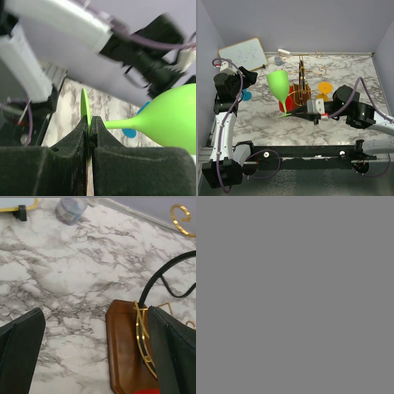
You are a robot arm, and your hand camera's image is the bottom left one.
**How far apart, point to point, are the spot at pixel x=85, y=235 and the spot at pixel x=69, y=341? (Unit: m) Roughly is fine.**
~0.26 metres

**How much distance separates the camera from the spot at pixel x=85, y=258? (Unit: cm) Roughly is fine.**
The depth is 52 centimetres.

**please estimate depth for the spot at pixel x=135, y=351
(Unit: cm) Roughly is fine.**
It's 48 centimetres away.

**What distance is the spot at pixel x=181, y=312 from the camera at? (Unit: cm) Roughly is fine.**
Close to 63 centimetres.

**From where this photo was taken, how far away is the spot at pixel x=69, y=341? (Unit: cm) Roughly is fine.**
Roughly 43 centimetres from the viewpoint.

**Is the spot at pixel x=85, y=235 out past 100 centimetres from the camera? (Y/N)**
N

